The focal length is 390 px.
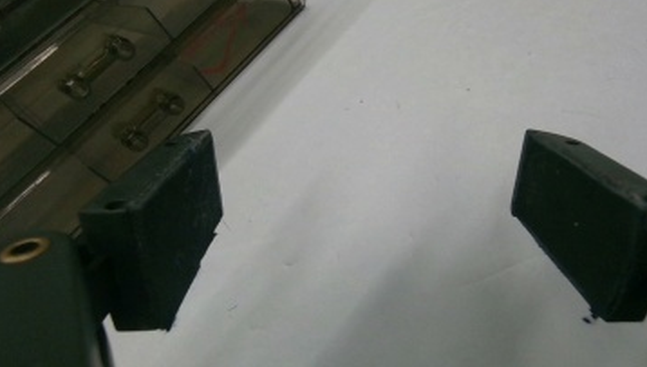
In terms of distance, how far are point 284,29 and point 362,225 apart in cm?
15.1

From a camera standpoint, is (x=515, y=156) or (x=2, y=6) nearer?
(x=515, y=156)

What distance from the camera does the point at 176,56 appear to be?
0.200m

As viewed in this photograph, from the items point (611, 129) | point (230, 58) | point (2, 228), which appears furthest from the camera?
point (230, 58)

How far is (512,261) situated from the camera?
0.111 metres

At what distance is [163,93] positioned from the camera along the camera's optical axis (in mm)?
202

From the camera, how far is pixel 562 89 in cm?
13.7

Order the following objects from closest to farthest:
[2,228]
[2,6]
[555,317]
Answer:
1. [555,317]
2. [2,6]
3. [2,228]

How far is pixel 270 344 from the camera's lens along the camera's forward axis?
0.419 feet

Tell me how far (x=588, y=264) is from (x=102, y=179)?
0.662ft

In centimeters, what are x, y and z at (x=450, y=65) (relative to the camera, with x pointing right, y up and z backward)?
(5.5, 5.1, -16.6)

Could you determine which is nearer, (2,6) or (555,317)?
(555,317)

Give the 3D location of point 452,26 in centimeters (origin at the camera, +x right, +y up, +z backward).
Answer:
(6.1, 7.4, -18.0)

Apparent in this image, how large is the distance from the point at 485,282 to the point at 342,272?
0.045 meters

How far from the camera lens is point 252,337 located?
13.2 centimetres

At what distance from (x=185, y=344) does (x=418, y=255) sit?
0.087 metres

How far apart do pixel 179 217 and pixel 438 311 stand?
0.075 meters

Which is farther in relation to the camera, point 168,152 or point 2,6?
point 2,6

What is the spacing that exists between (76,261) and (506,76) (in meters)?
0.151

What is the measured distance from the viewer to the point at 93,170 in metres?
0.192

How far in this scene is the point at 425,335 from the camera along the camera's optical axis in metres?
0.110

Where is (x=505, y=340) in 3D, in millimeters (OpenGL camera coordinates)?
(48, -42, -101)

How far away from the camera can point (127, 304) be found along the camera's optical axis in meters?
0.074
